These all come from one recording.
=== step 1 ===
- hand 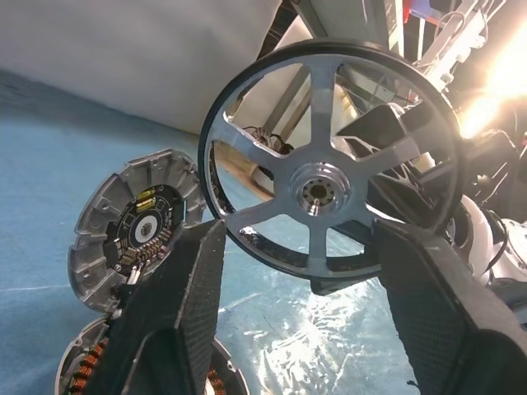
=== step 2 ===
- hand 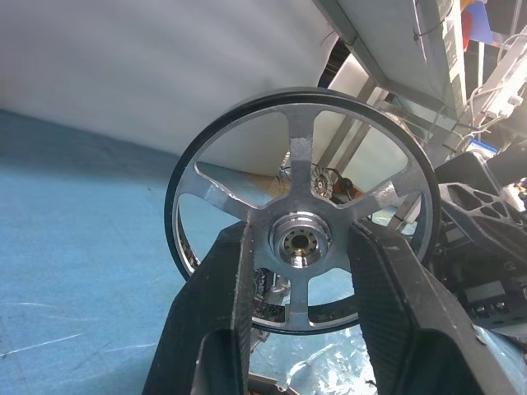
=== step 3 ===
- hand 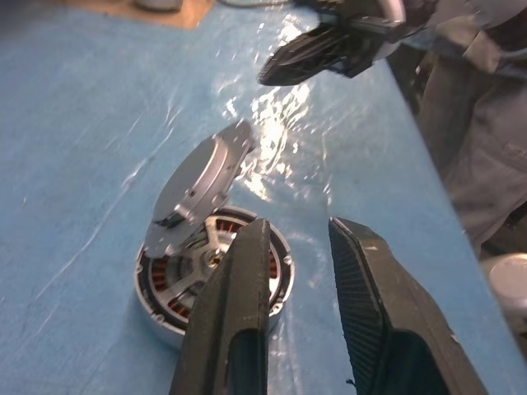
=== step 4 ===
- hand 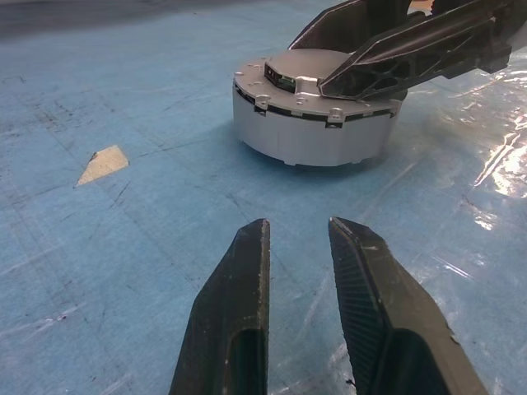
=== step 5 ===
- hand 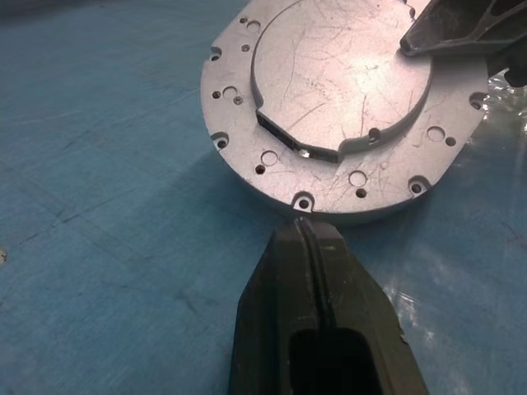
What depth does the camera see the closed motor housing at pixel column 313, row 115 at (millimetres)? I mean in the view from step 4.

142 mm

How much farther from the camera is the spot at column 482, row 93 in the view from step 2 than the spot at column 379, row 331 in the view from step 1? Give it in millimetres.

529 mm

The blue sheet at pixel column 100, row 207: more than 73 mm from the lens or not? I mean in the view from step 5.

yes

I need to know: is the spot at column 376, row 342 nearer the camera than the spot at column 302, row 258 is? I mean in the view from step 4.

yes

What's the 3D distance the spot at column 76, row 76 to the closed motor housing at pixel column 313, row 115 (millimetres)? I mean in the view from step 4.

233 mm

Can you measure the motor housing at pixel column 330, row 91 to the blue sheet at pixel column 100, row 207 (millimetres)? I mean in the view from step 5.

97 mm

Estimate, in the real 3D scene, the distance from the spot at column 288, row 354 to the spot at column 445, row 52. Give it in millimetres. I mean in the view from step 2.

545 mm

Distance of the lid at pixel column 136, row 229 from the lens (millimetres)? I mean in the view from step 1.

168 mm

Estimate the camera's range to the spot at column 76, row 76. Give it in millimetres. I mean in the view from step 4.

271 mm

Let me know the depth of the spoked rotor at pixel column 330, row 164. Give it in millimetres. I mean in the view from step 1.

101 mm

